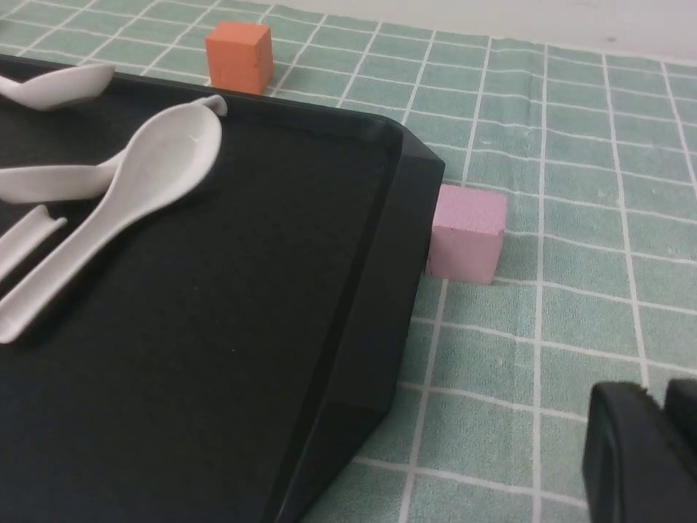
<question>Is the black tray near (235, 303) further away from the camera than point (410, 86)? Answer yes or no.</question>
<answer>No</answer>
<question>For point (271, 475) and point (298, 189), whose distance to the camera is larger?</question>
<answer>point (298, 189)</answer>
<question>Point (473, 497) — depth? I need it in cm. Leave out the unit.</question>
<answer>24.0</answer>
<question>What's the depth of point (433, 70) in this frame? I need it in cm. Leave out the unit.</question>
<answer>50.2</answer>
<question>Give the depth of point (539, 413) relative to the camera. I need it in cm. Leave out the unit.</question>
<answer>26.7</answer>
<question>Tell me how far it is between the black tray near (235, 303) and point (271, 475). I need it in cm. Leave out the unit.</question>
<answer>9.2</answer>
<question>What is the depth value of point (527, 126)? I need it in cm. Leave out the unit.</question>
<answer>44.2</answer>
